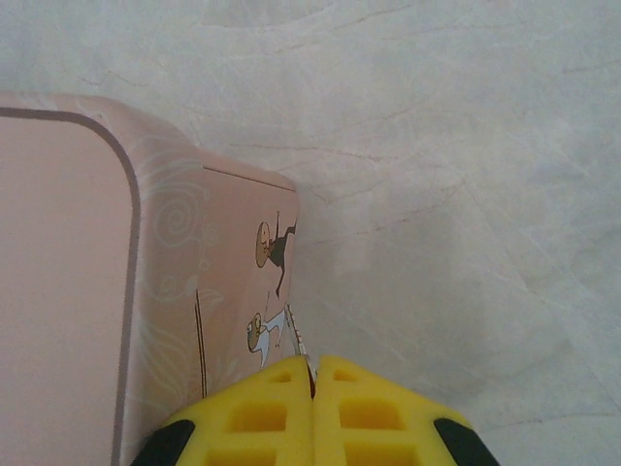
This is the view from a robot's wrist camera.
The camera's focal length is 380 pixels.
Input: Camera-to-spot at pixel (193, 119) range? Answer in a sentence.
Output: The spot at pixel (193, 119) has a depth from the camera of 14.6 cm.
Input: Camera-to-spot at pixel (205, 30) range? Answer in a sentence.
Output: The spot at pixel (205, 30) has a depth from the camera of 14.3 cm.
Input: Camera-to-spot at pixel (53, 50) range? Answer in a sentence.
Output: The spot at pixel (53, 50) has a depth from the camera of 16.1 cm.
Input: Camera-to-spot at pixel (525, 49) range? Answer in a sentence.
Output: The spot at pixel (525, 49) has a depth from the camera of 11.7 cm.
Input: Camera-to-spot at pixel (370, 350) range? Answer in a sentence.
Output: The spot at pixel (370, 350) has a depth from the camera of 13.3 cm.
